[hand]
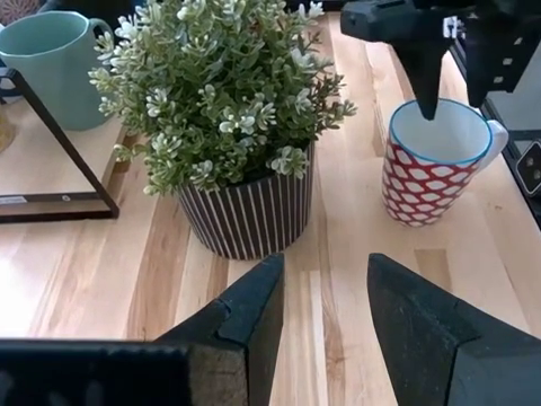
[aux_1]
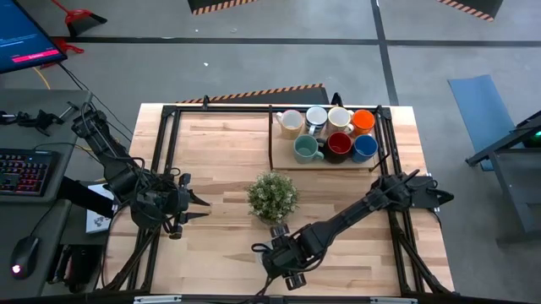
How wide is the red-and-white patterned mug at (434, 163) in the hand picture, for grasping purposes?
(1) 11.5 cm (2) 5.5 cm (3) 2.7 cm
1
